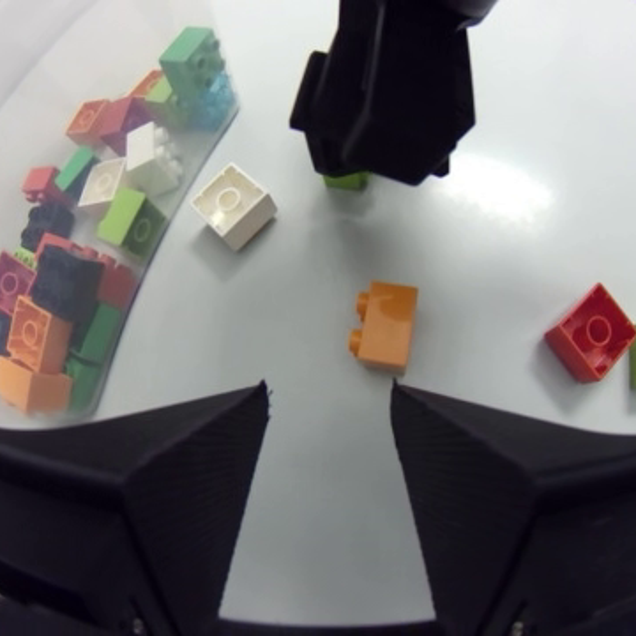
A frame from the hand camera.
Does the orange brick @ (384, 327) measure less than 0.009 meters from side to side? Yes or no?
No
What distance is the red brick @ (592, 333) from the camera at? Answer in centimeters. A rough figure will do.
~15 centimeters
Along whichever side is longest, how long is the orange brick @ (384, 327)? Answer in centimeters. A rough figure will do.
~4 centimeters
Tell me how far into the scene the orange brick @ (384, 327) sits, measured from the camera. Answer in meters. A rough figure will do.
~0.16 meters
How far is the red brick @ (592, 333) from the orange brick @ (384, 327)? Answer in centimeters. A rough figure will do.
~10 centimeters
